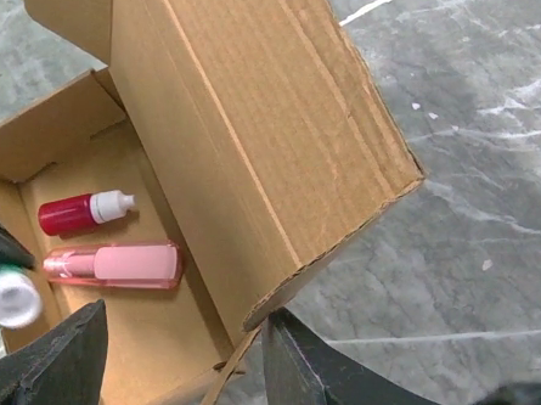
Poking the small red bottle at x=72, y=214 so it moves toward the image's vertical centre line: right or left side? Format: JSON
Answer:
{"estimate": "left"}
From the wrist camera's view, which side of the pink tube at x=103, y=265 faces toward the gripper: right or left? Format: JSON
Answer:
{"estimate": "right"}
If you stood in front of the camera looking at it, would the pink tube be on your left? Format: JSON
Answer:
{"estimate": "no"}
